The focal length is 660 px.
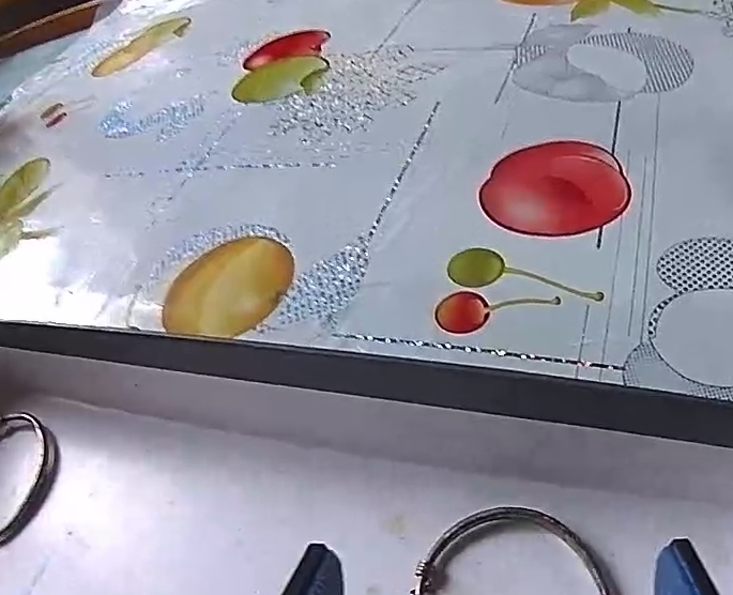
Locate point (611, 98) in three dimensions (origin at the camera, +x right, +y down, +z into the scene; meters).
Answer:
(0.103, -0.090, 0.266)

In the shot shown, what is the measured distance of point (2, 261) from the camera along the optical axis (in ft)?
0.997

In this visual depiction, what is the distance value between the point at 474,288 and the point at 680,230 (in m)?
0.073

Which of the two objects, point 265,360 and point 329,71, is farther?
point 329,71

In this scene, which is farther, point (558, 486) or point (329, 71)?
point (329, 71)

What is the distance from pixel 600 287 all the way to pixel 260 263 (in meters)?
0.120

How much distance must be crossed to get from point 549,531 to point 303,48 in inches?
12.48

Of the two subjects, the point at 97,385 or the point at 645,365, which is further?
the point at 97,385

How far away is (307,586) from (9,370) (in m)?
0.170

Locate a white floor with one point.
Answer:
(286, 551)

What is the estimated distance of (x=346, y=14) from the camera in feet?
1.304

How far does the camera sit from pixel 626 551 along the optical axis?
0.436 ft

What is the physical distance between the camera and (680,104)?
0.255 m

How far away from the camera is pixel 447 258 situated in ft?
0.716

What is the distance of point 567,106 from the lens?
268mm

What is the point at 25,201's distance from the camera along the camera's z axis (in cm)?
34.2

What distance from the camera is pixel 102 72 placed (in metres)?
0.453

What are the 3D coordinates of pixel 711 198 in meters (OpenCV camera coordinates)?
(0.120, -0.039, 0.211)
